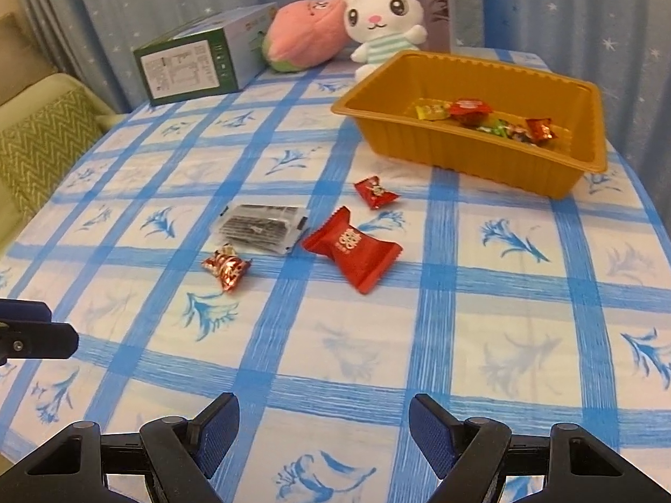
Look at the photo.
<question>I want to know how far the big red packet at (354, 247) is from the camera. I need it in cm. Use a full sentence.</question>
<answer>Measured from the camera, the big red packet at (354, 247) is 30.7 centimetres away.</answer>
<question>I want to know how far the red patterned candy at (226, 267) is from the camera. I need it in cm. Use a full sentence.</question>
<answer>Measured from the camera, the red patterned candy at (226, 267) is 33.0 centimetres away.</answer>
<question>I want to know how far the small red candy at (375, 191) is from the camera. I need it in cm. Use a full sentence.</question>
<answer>Measured from the camera, the small red candy at (375, 191) is 36.0 centimetres away.</answer>
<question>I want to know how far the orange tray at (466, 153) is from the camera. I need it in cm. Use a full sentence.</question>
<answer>Measured from the camera, the orange tray at (466, 153) is 35.4 centimetres away.</answer>
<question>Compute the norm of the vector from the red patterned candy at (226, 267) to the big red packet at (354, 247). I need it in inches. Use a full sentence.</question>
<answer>From the red patterned candy at (226, 267) to the big red packet at (354, 247) it is 4.2 inches.</answer>
